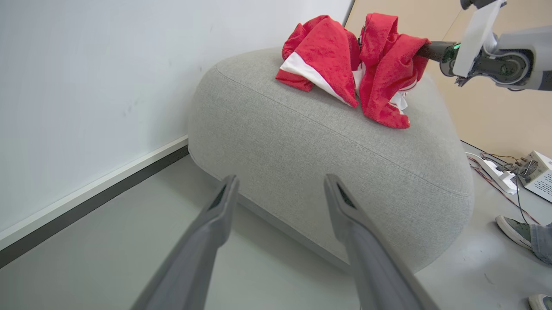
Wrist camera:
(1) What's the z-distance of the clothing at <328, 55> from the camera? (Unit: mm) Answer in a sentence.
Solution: The distance between the lens and the clothing at <328, 55> is 349 millimeters.
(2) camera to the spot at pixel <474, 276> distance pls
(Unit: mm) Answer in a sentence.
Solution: The range from the camera to the spot at pixel <474, 276> is 609 millimeters.
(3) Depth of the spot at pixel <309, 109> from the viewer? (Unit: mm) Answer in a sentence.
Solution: Along the camera's viewing axis, the spot at pixel <309, 109> is 354 millimeters out.
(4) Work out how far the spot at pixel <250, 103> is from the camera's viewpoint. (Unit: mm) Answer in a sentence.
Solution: The z-distance from the camera to the spot at pixel <250, 103> is 369 millimeters.
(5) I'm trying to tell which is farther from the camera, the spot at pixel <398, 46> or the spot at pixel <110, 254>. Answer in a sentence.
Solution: Depth comparison of the spot at pixel <398, 46> and the spot at pixel <110, 254>: the farther is the spot at pixel <110, 254>.
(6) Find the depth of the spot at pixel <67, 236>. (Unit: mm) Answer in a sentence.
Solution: The depth of the spot at pixel <67, 236> is 405 millimeters.
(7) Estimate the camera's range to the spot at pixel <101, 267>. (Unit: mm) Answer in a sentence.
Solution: In this image, the depth of the spot at pixel <101, 267> is roughly 385 millimeters.
